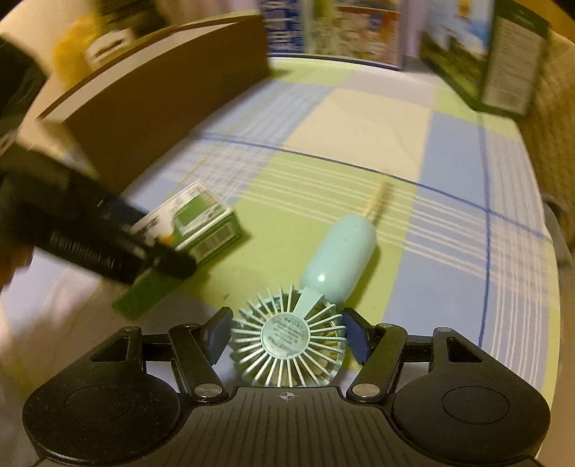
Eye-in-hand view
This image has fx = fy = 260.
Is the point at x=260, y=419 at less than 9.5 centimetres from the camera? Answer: yes
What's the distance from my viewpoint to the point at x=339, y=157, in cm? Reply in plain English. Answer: Looking through the camera, the point at x=339, y=157 is about 25.9 centimetres away.
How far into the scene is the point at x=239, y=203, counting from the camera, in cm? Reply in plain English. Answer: In camera coordinates, the point at x=239, y=203 has a depth of 23.8 centimetres.
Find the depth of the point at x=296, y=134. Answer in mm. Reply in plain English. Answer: The point at x=296, y=134 appears at a camera distance of 289 millimetres.
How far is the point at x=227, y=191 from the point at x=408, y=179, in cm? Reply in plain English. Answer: The direct distance between the point at x=227, y=191 and the point at x=408, y=179 works out to 17.4 centimetres.
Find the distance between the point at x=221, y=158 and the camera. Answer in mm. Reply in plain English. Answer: The estimated depth of the point at x=221, y=158 from the camera is 280 millimetres.
